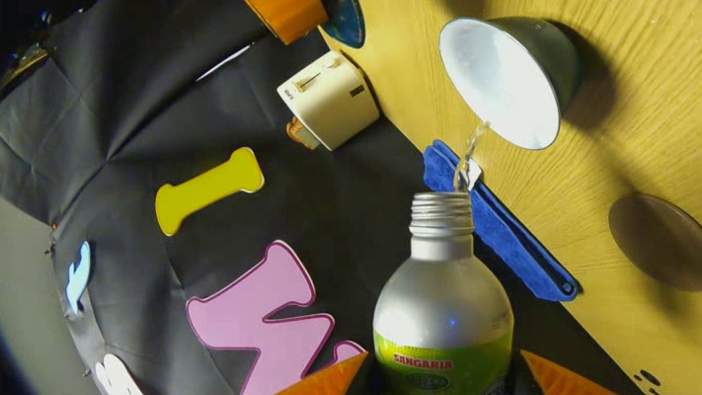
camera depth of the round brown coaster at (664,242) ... 118 mm.
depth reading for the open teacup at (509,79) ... 119 mm.
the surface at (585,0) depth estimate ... 78 mm.
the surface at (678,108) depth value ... 69 mm.
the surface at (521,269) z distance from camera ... 432 mm.
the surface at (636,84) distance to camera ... 85 mm.
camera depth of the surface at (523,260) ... 402 mm.
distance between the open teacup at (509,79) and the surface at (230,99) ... 931 mm.
